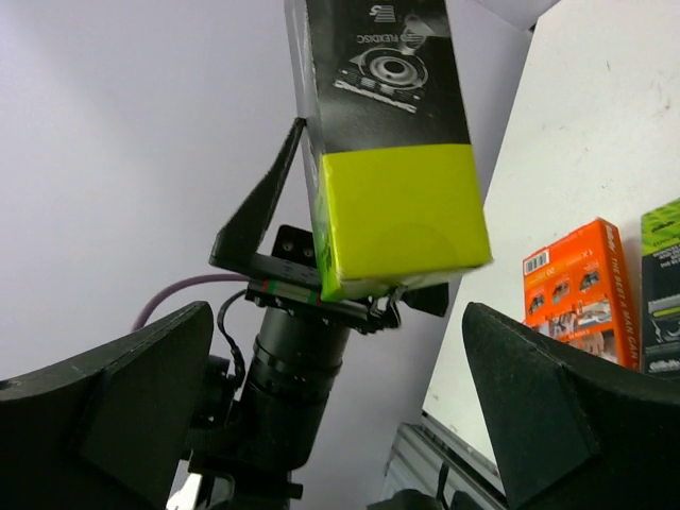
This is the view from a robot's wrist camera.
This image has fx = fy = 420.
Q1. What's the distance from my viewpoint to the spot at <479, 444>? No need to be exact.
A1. 51 centimetres.

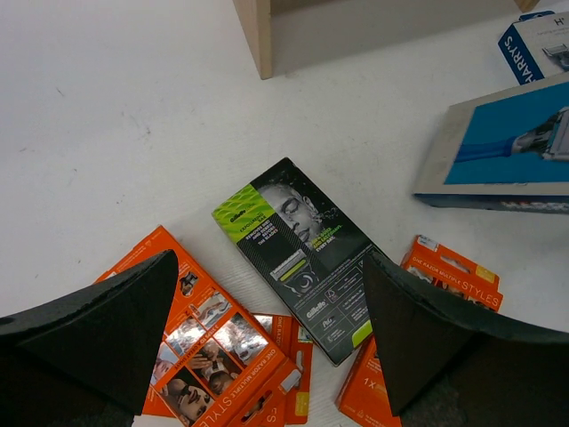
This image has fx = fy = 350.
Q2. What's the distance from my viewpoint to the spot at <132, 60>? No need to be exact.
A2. 46 centimetres.

